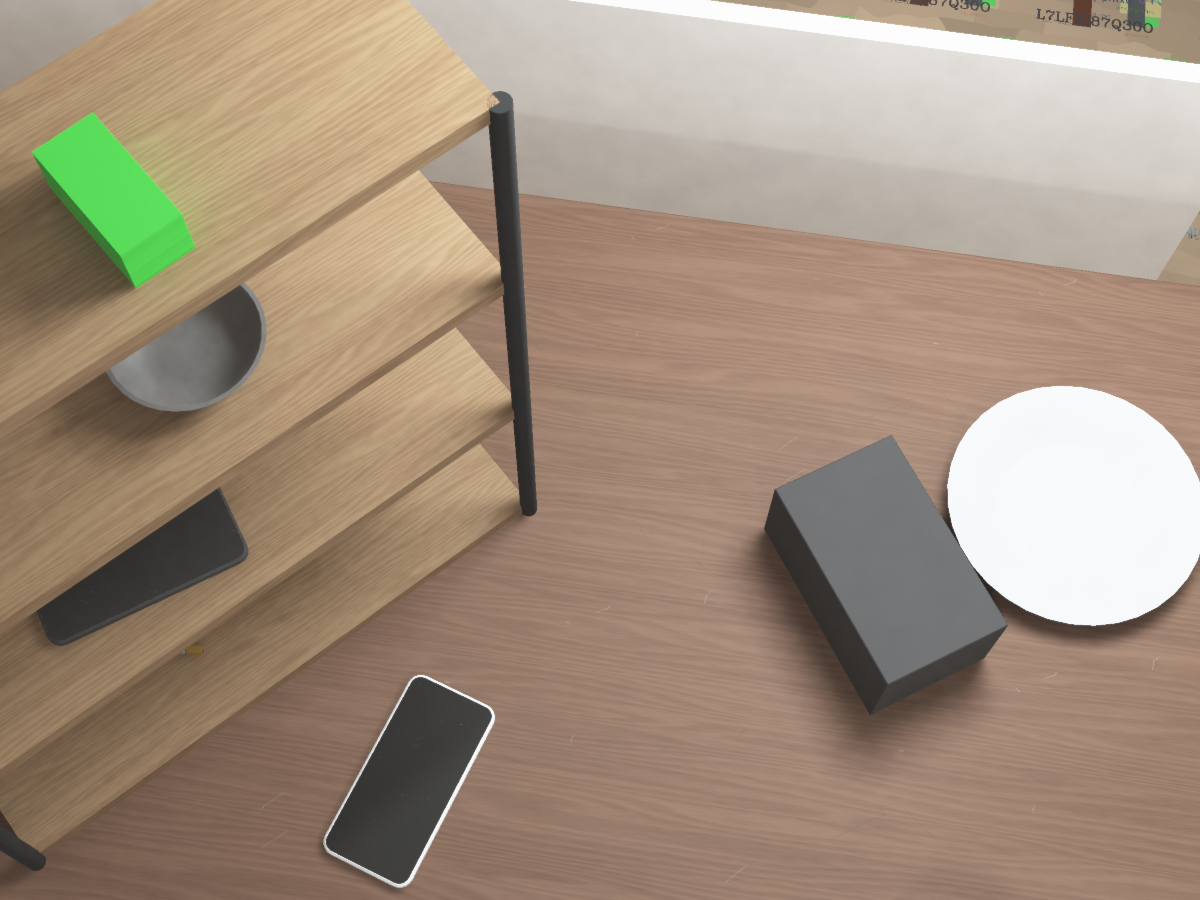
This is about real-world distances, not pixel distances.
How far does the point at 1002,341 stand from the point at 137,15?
2.872 ft

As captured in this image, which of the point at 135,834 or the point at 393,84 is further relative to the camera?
the point at 135,834

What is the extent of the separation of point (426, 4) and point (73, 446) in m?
0.707

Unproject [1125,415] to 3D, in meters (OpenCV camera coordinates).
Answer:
(0.457, -0.030, 1.525)

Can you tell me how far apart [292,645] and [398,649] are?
8.7cm

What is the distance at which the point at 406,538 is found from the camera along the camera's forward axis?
1.479m

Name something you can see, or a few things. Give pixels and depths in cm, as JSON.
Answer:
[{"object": "box", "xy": [882, 574], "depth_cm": 139.0}, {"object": "block", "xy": [114, 199], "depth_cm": 88.7}]

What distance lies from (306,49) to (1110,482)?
855 mm

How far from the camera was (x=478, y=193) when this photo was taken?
1631 millimetres

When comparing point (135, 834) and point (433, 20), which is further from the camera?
point (433, 20)

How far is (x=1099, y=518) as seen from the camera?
1.504m

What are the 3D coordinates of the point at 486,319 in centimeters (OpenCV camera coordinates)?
(-10.2, -11.8, 157.9)

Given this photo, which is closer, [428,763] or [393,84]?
[393,84]

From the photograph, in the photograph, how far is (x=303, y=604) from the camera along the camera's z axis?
57.29 inches

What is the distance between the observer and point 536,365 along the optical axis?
1.561 metres

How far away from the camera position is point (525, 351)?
1.221m

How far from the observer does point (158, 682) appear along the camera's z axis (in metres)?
1.427

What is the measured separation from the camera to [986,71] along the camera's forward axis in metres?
1.598
